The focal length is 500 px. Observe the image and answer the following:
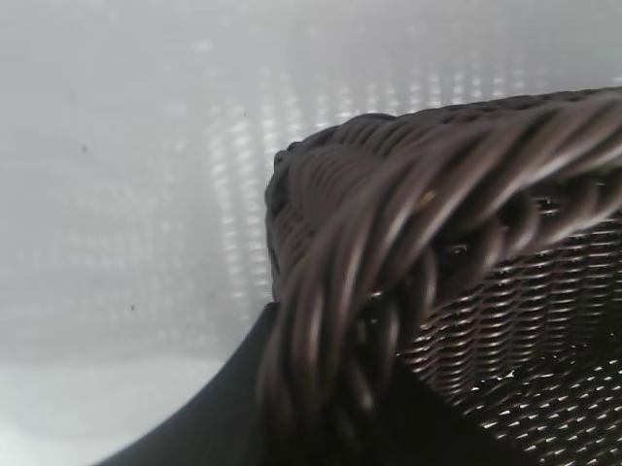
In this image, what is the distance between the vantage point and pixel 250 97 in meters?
0.195

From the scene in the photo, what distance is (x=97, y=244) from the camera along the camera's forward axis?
0.632 ft

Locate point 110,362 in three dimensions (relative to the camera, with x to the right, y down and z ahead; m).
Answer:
(-0.086, 0.060, 0.211)

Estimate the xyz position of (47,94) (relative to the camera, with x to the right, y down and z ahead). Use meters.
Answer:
(-0.092, -0.043, 0.173)

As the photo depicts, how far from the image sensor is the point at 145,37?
0.177 m

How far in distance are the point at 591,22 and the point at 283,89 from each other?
150 mm

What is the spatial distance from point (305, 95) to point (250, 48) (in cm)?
2.8

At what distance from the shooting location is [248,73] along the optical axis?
192 millimetres

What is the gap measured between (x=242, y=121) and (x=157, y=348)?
10.4 centimetres

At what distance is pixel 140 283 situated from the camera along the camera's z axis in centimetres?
20.5

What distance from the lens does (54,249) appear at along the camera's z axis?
0.188m

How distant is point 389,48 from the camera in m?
0.205

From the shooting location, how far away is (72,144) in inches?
7.09

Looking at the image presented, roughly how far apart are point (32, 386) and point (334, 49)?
7.02 inches

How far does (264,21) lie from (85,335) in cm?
14.2

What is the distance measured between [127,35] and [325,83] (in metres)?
0.074

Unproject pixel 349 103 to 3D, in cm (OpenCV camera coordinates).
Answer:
(1.3, -4.8, 20.7)

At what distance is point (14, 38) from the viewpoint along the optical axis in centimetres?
16.5
